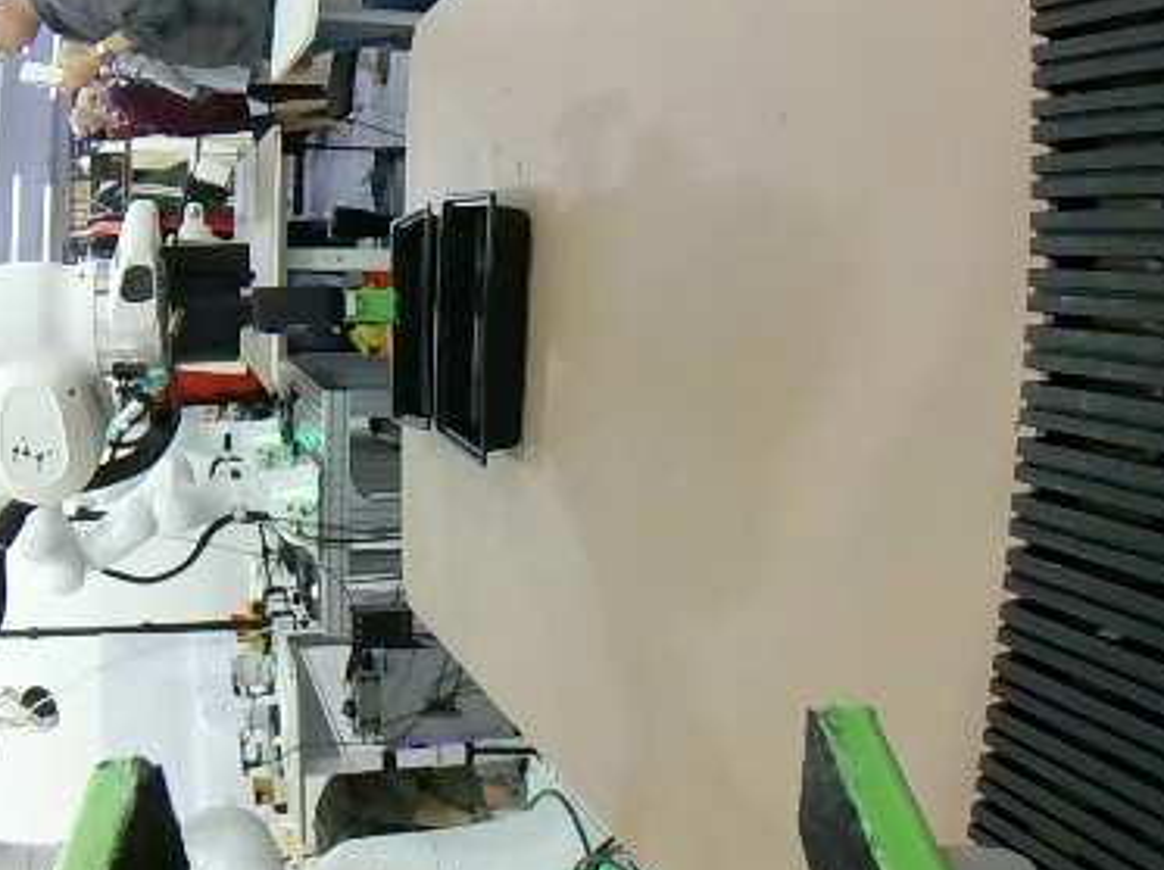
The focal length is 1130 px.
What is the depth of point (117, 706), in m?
2.864
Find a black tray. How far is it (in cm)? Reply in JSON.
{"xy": [485, 235], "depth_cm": 80.0}
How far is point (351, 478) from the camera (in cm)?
267.5
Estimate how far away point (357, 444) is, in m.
2.726
